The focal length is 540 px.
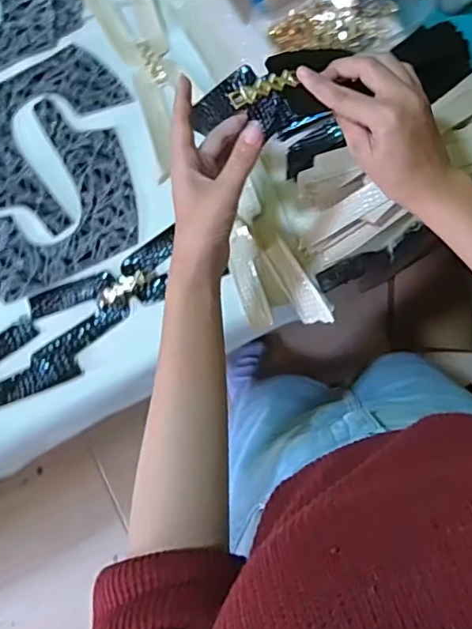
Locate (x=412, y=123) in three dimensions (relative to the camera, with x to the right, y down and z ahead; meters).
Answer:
(0.122, -0.133, 0.350)

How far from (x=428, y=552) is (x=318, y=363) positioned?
105.2 centimetres

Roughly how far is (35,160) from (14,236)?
83 millimetres

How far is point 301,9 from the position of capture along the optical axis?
54.8 cm

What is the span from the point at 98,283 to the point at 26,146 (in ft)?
0.550

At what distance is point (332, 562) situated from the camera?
234mm

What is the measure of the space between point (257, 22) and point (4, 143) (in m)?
0.305

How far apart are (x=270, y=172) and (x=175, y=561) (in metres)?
0.367

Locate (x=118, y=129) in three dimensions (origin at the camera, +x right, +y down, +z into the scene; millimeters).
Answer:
(-126, -203, 575)

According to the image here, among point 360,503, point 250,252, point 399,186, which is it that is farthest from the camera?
point 250,252

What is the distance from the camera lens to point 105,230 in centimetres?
57.7

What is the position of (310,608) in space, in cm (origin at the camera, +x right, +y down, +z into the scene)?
(2.9, 10.5, 22.3)

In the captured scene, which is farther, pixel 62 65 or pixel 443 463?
pixel 62 65

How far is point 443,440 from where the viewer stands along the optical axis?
29.7cm

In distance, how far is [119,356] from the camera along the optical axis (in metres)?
0.579

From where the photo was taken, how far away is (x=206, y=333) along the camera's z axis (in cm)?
40.5

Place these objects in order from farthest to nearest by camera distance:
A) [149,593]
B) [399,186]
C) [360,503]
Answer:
[399,186] → [149,593] → [360,503]

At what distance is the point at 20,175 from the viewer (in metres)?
0.578

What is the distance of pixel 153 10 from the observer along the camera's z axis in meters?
0.577

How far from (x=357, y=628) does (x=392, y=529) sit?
0.040 metres

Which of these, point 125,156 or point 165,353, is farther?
point 125,156

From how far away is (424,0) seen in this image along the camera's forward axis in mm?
507

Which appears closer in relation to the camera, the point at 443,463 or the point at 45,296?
the point at 443,463
